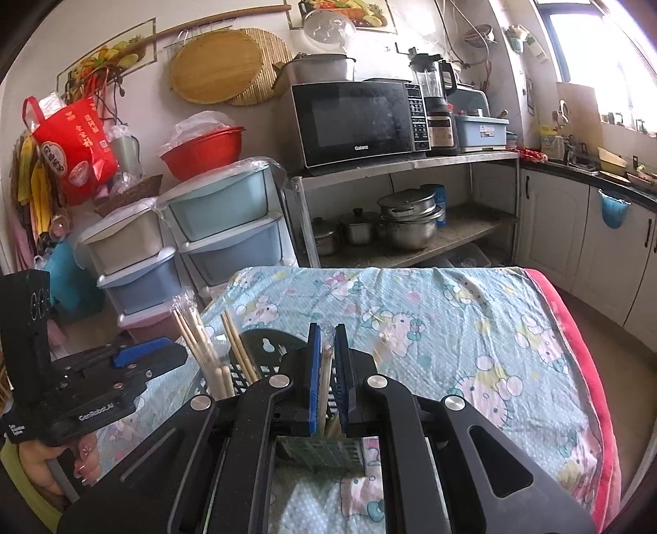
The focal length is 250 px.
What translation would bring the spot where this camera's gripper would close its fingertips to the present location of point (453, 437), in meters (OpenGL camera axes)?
(0.034, -0.010, 0.077)

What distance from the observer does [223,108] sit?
783mm

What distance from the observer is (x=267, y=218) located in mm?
713

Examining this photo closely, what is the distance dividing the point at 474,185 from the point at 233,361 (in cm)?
159.7

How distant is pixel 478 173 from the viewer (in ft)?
4.09

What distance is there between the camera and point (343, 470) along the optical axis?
20.9 centimetres

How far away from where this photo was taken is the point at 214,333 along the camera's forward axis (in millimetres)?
474

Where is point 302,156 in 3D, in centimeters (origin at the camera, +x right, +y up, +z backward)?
(-6.8, 32.1, -66.4)

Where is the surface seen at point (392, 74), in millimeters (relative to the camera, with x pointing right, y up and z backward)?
(328, 960, -934)

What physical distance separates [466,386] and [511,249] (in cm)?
127.2

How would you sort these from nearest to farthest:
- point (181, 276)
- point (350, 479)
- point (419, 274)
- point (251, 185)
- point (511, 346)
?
point (350, 479), point (511, 346), point (419, 274), point (251, 185), point (181, 276)

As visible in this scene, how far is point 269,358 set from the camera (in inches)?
8.83

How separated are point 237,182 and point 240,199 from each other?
0.05m

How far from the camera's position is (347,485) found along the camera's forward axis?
0.19 metres

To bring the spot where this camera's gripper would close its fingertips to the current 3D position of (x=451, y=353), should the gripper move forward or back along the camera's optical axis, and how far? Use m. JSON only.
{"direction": "forward", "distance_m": 0.196}

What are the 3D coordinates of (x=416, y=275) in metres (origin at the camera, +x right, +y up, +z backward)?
(0.196, -0.012, -0.526)

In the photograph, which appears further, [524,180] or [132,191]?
[524,180]

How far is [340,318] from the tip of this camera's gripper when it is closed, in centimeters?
32.9

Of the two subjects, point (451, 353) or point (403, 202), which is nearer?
point (451, 353)

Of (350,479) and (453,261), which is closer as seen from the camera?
(350,479)

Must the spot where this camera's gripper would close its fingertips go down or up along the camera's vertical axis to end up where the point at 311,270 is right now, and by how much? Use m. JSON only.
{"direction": "up", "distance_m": 0.034}

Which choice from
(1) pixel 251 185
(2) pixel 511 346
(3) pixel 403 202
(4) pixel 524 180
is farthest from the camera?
(4) pixel 524 180

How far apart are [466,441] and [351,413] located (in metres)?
0.04

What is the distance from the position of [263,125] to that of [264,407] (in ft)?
3.41

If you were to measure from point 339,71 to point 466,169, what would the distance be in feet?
3.52

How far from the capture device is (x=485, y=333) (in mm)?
335

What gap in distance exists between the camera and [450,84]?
70.9cm
